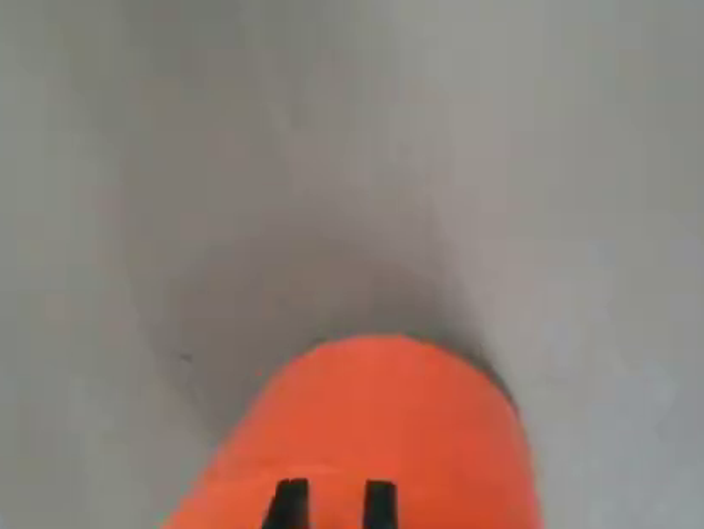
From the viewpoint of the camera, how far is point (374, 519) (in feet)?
0.44

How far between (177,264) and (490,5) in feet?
0.76

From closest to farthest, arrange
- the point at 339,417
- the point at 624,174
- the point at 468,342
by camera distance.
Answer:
the point at 339,417 < the point at 624,174 < the point at 468,342

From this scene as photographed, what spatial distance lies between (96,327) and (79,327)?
12mm

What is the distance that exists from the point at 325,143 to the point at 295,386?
0.453 ft

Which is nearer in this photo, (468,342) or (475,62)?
(475,62)

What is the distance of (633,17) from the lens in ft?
1.13

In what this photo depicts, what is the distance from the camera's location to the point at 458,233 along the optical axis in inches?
14.92

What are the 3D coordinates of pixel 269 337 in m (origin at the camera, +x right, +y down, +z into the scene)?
(-0.051, 0.046, 0.409)

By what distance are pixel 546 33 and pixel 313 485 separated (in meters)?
0.26

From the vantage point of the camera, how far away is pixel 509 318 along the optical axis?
38.4 cm

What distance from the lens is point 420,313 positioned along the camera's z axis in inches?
15.41

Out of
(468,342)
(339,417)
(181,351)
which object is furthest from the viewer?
(181,351)

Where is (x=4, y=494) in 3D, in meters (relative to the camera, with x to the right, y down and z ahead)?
(-0.246, 0.163, 0.462)

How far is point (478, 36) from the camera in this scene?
357 millimetres

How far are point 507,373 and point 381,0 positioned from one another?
222 mm

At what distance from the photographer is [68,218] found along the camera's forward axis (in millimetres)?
413

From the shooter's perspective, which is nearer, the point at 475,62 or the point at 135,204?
the point at 475,62

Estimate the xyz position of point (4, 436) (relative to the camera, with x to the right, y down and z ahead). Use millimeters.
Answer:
(-239, 118, 452)

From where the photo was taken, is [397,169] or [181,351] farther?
[181,351]

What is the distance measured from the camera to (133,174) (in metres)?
0.40

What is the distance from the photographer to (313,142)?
0.38m
